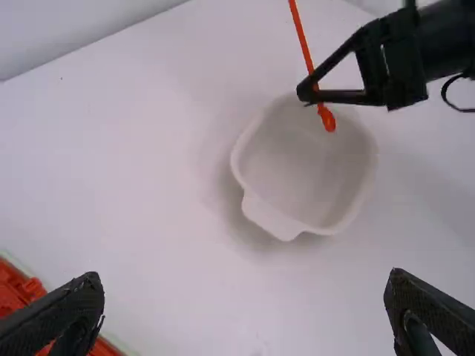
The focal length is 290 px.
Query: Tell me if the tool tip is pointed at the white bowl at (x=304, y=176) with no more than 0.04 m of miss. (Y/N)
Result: N.
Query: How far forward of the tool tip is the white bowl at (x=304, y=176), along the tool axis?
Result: 24.9 cm.
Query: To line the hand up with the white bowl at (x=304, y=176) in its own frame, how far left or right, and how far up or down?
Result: Right 7.3 cm / down 7.8 cm.
